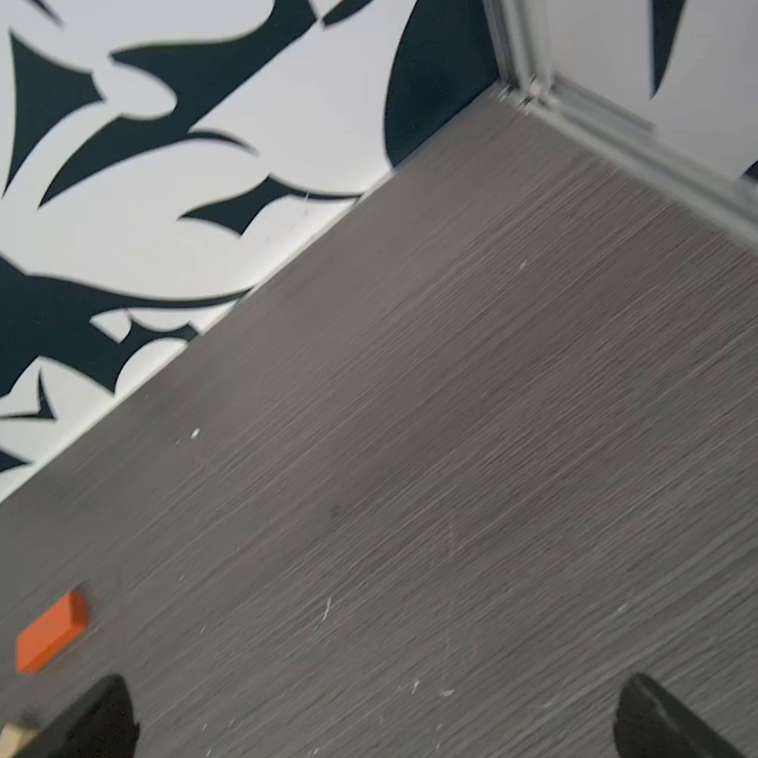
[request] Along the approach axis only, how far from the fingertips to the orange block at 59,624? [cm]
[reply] 22.8 cm
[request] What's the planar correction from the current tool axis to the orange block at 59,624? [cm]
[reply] Left: 26.7 cm, then down: 23.9 cm
